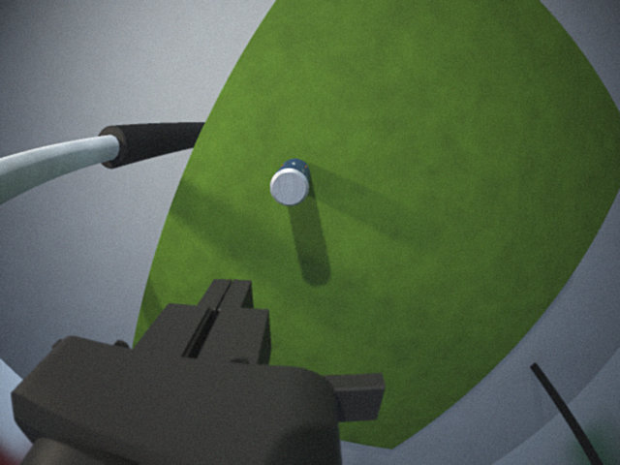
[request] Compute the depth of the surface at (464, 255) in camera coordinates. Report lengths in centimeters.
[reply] about 56.3 centimeters
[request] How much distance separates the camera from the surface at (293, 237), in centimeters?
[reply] about 55.3 centimeters
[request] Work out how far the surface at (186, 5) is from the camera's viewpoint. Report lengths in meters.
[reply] about 1.005 meters
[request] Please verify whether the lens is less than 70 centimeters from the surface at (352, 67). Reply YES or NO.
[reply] YES
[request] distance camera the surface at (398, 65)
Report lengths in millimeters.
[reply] about 434 millimeters
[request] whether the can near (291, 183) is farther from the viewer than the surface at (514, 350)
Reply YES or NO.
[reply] NO
